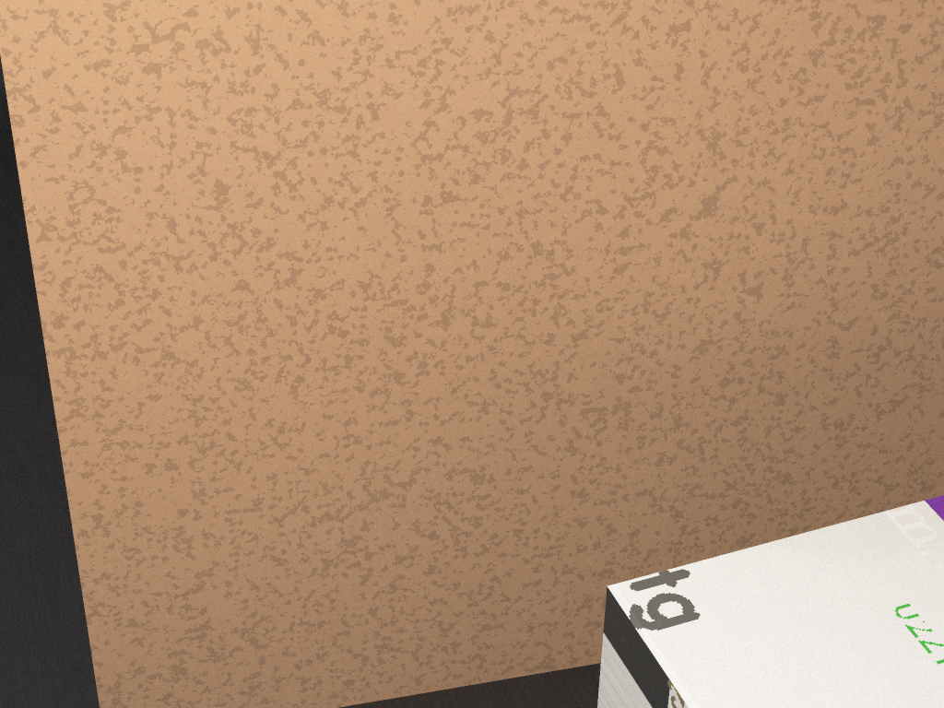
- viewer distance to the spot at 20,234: 19.0 inches.
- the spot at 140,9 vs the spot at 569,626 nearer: The spot at 140,9.
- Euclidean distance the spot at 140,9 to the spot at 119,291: 1.9 inches.
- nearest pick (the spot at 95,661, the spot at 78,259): The spot at 78,259.
